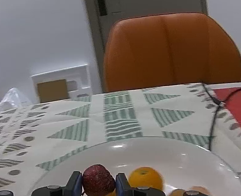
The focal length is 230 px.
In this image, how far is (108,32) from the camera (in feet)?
5.30

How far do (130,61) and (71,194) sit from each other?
0.63 m

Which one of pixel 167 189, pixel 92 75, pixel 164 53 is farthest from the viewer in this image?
pixel 92 75

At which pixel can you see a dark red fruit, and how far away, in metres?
[99,181], 0.118 metres

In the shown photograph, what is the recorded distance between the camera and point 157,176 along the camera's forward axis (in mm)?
208

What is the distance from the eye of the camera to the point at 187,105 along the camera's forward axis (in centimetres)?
40.7

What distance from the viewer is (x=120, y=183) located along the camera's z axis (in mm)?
109

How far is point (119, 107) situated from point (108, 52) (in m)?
0.31

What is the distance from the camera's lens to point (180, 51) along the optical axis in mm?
752

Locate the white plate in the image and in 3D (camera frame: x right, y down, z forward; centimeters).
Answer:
(186,159), at (7.1, 6.4, 22.9)

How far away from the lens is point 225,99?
423 millimetres

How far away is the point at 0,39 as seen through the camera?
1.59 metres

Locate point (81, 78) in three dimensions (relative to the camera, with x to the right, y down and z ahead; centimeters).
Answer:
(-28.8, -14.7, 171.1)

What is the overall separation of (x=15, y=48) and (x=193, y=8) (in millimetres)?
1380

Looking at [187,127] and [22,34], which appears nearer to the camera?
[187,127]

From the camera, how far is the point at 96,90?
69.21 inches

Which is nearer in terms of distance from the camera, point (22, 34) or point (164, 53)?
point (164, 53)

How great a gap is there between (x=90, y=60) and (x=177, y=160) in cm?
151.5

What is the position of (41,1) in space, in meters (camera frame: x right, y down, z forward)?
(-0.565, -0.723, 1.512)
